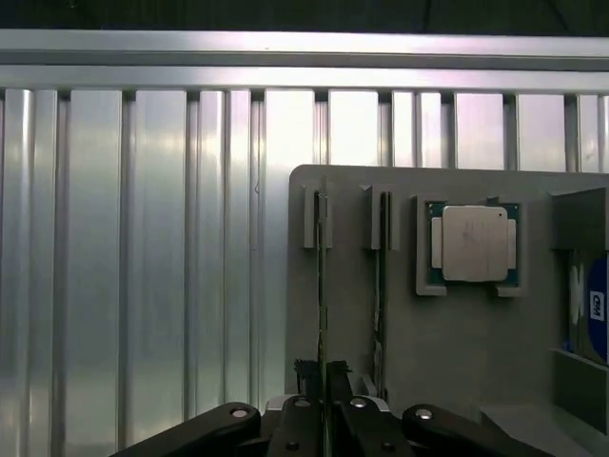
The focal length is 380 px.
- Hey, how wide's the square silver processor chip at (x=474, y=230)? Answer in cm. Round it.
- I'd estimate 4 centimetres.
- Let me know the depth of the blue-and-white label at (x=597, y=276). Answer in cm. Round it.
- Somewhere near 20 centimetres.
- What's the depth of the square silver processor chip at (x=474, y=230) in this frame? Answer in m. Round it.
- That's 0.21 metres.
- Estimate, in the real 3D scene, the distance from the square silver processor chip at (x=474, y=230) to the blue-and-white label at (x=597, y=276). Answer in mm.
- roughly 67 millimetres
